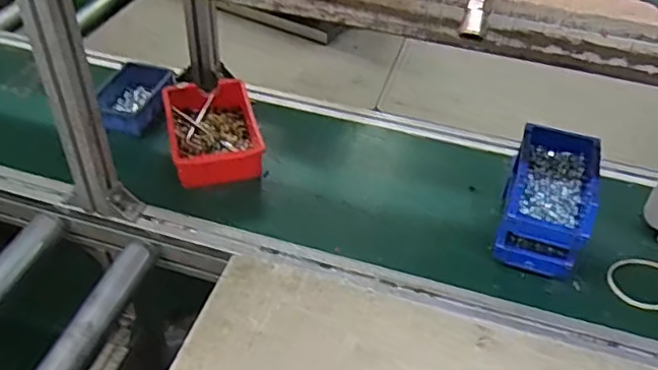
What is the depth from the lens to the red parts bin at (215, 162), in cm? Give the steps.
Edge pixels: (220, 79), (236, 182)
Real span across the line of sight ≈ 16.5 cm
Span in the image = √((236 − 220)² + (182 − 79)²) = 104 px
Focal length ≈ 610 px
Depth = focal length × real span / span in the image = 610 × 16.5 / 104 = 96.8 cm
